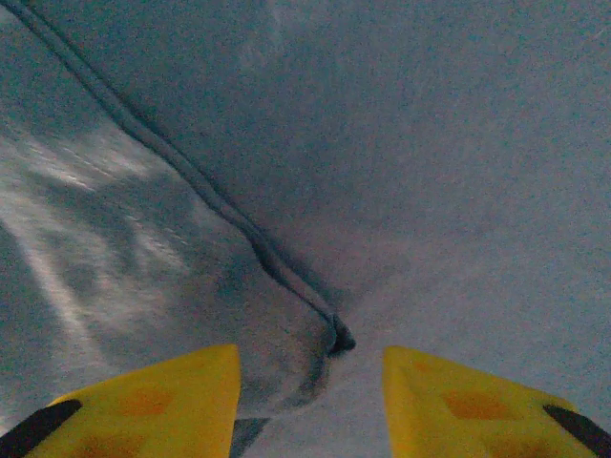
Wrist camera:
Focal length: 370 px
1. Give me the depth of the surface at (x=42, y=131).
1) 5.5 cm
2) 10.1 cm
2
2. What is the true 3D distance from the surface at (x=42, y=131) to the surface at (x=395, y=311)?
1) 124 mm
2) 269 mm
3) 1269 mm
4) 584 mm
1
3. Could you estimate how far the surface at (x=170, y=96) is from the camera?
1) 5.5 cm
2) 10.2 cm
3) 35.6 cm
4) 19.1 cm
2
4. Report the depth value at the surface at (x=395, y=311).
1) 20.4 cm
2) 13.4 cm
2
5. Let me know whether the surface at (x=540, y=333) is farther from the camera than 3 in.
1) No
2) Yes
2
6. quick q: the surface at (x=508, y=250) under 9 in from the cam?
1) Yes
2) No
1
